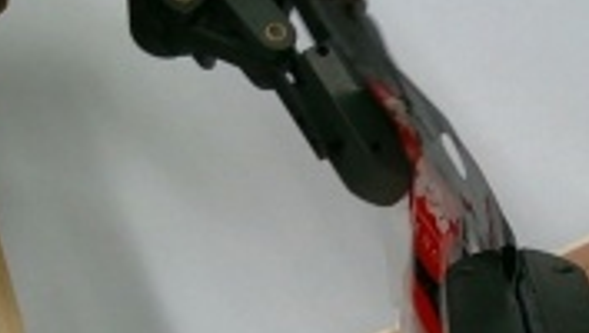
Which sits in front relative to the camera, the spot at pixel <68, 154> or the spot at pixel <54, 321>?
spot at pixel <54, 321>
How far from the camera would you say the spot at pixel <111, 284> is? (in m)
0.345
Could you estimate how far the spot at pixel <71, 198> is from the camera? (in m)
0.379
